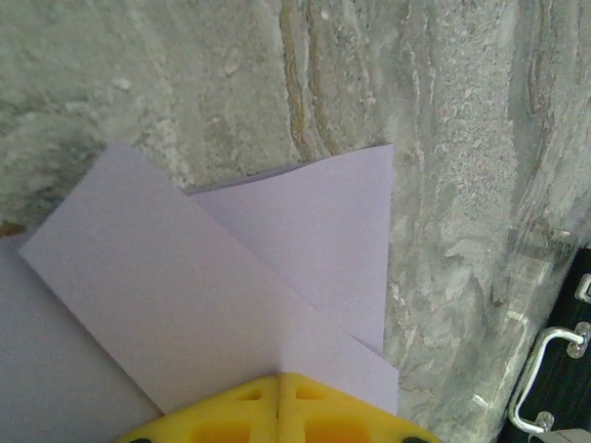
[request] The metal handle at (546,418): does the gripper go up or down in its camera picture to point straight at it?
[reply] down
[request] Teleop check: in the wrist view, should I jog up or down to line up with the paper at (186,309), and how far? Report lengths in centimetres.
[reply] 3.4 up
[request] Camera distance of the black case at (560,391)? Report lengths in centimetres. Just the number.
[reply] 38.1
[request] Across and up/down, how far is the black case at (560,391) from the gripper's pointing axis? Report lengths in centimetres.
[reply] 27.7 to the right and 21.9 down
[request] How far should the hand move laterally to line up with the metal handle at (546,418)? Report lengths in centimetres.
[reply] 26.4 to the right
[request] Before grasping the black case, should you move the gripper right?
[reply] yes
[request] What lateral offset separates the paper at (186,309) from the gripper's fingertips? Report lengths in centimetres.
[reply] 1.4 to the left
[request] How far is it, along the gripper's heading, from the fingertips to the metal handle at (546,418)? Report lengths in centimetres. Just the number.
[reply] 20.8
